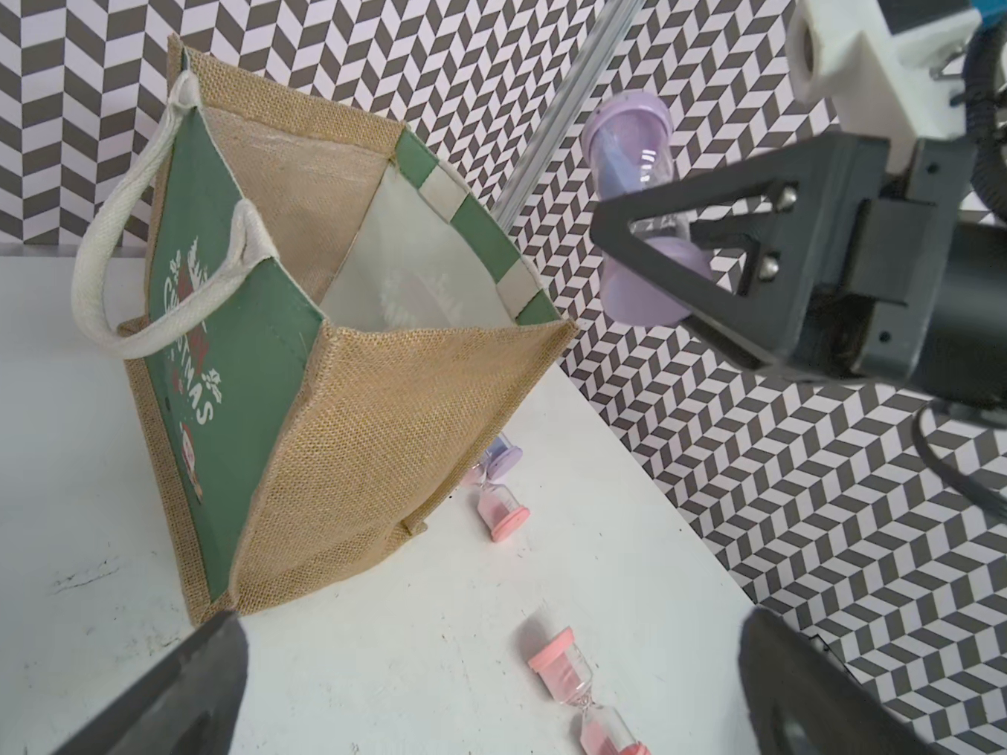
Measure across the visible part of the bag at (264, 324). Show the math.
Actual span ≈ 30.8 cm
Edges: (154, 467), (413, 134)
Span in the image = √((413 - 154)² + (467 - 134)²) = 422 px
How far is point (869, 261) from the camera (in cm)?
14.8
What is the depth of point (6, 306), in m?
0.377
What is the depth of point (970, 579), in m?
0.514
